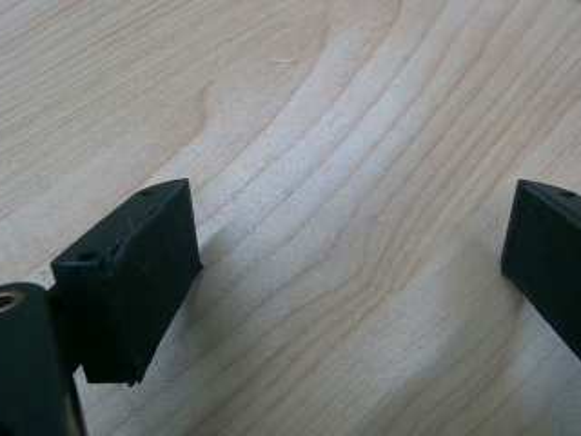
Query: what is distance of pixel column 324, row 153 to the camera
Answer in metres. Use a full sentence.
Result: From the lens, pixel column 324, row 153 is about 0.115 m away.
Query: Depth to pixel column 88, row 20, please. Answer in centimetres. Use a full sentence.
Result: Pixel column 88, row 20 has a depth from the camera of 14.1 cm.
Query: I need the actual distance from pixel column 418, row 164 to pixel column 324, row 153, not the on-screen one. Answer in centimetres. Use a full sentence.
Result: The vector from pixel column 418, row 164 to pixel column 324, row 153 has a length of 2.8 cm.
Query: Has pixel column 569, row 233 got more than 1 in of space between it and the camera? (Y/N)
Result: Y
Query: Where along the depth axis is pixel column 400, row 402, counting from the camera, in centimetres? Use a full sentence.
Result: From the viewpoint of this photo, pixel column 400, row 402 is 8.8 cm away.
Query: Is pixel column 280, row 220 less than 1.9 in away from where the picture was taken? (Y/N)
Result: N
